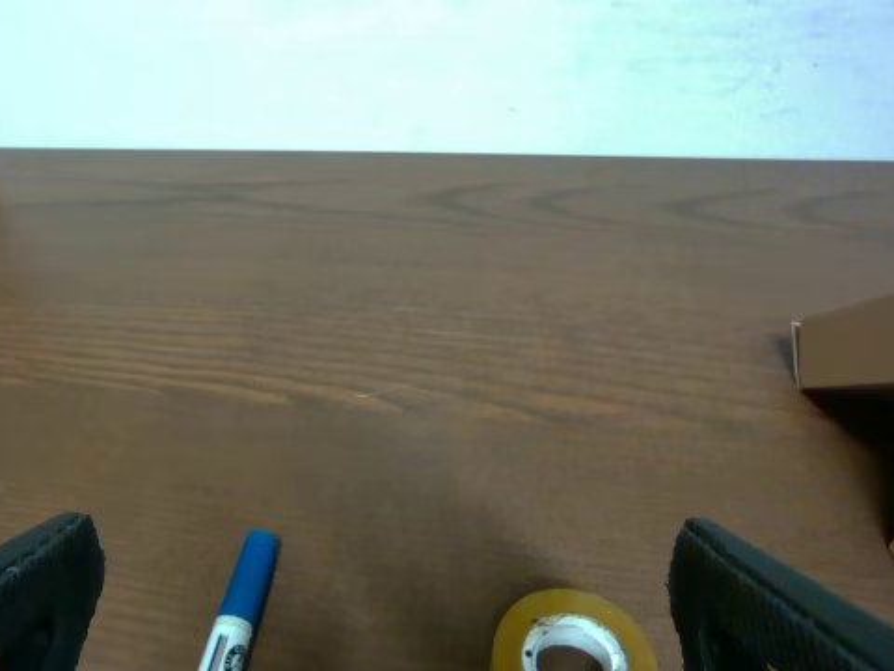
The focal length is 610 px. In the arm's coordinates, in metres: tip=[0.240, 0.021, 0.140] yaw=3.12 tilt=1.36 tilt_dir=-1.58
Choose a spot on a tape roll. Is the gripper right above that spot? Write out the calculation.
Tape roll: at (568, 617)
Going straight down, the gripper lands: below the picture
Offset right in the picture ≈ 0.066 m
Offset up in the picture ≈ 0.055 m
Picture right, in the arm's axes = (cos(yaw), sin(yaw)) = (cos(3.12), sin(3.12)) = (-1.000, 0.022)
Picture up, in the arm's axes = (-sin(yaw), cos(yaw)) = (-0.022, -1.000)
Move = offset right · picture right + offset up · picture up = 0.066 · (-1.000, 0.022) + 0.055 · (-0.022, -1.000) = (-0.067, -0.054) m
Goal = tip + move = (0.240, 0.021) + (-0.067, -0.054) = (0.173, -0.033) m
Length of the move = √((-0.067)² + (-0.054)²) = 0.086 m
Lined up (within 0.02 m)? 0.086 ≥ 0.02, so no
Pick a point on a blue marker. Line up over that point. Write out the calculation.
Blue marker: at (243, 606)
Going straight down, the gripper lands: below the picture
Offset right in the picture ≈ -0.056 m
Offset up in the picture ≈ 0.064 m
Picture right, in the arm's axes = (cos(yaw), sin(yaw)) = (cos(3.12), sin(3.12)) = (-1.000, 0.022)
Picture up, in the arm's axes = (-sin(yaw), cos(yaw)) = (-0.022, -1.000)
Move = offset right · picture right + offset up · picture up = -0.056 · (-1.000, 0.022) + 0.064 · (-0.022, -1.000) = (0.055, -0.065) m
Goal = tip + move = (0.240, 0.021) + (0.055, -0.065) = (0.295, -0.044) m
Length of the move = √(0.055² + (-0.065)²) = 0.085 m
Lined up already (within 0.02 m)? 0.085 ≥ 0.02, so no
